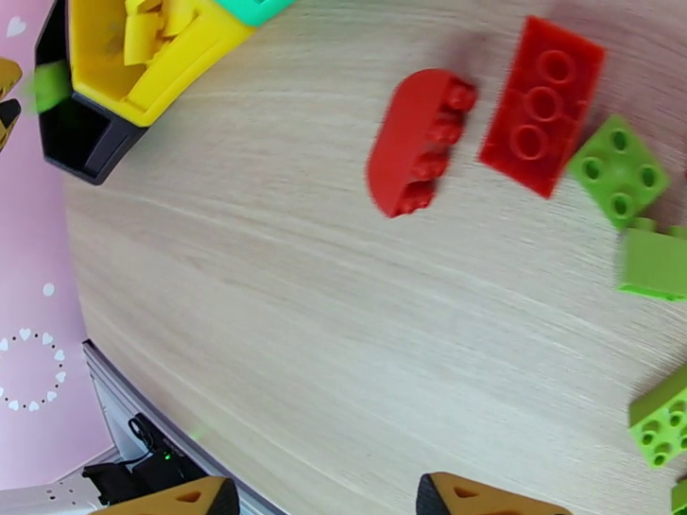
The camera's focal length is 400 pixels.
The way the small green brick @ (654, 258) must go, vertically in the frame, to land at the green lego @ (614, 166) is up.
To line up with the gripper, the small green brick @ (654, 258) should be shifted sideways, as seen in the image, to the left.
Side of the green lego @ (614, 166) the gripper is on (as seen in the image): left
